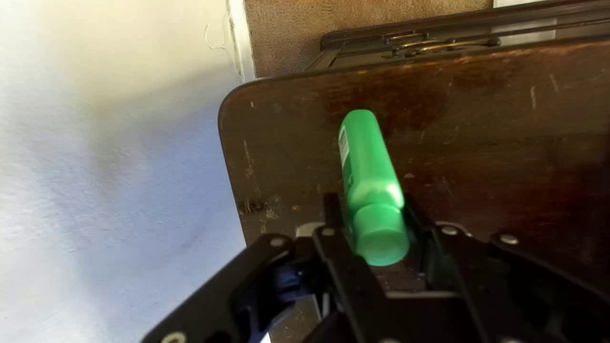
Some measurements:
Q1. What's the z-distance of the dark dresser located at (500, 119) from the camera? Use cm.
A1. Approximately 20.5 centimetres.

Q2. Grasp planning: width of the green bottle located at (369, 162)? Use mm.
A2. Approximately 25 millimetres.

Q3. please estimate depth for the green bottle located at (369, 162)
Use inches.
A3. Approximately 6.5 inches.

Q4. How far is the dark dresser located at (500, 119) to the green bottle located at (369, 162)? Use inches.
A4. Approximately 3.8 inches.

